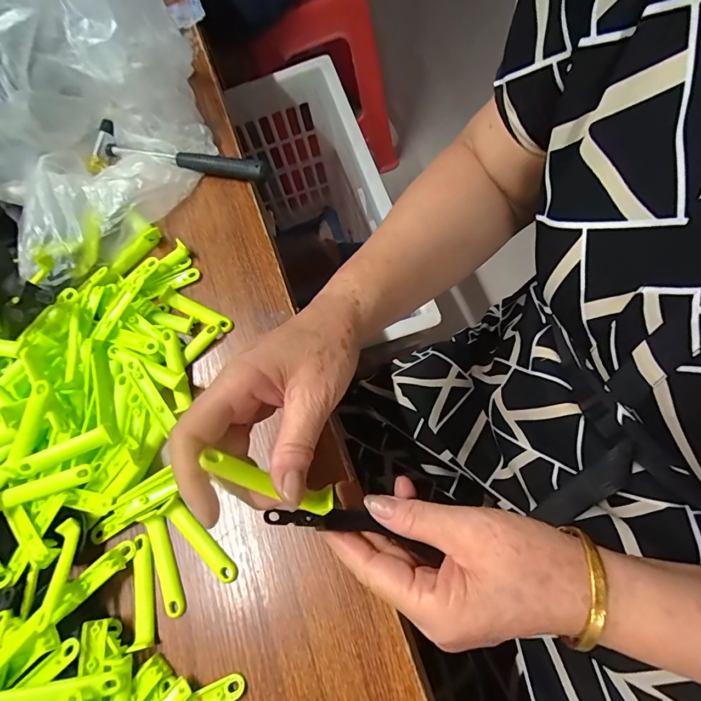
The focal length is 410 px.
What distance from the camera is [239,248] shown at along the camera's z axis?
41.1 centimetres

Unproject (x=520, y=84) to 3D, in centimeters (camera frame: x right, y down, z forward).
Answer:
(10.8, -16.8, 27.5)

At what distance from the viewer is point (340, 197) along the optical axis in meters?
1.131

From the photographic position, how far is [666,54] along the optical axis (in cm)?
18.5

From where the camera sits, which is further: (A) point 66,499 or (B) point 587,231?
(A) point 66,499

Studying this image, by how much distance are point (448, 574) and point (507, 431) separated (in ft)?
0.645

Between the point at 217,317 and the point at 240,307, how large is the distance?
2.3 cm

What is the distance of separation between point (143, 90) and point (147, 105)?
1.8 cm

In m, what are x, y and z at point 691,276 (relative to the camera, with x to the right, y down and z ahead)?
(0.153, -0.032, 0.186)

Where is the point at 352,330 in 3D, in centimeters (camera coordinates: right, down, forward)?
(0.1, -1.1, 25.8)

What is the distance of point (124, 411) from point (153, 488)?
7.3 centimetres

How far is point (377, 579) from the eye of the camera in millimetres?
211

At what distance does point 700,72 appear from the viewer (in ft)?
0.575

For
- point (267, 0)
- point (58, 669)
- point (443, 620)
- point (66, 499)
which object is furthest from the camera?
point (267, 0)

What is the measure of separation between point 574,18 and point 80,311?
0.402 m

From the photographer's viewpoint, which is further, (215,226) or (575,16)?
(215,226)

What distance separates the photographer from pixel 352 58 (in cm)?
107.0

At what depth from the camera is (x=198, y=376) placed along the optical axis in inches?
14.31

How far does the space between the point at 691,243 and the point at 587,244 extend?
0.166 feet

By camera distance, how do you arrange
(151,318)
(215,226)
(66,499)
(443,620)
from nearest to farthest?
(443,620)
(66,499)
(151,318)
(215,226)

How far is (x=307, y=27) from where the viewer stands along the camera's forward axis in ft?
3.204

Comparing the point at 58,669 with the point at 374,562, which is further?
the point at 58,669

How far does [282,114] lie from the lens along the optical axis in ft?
2.873
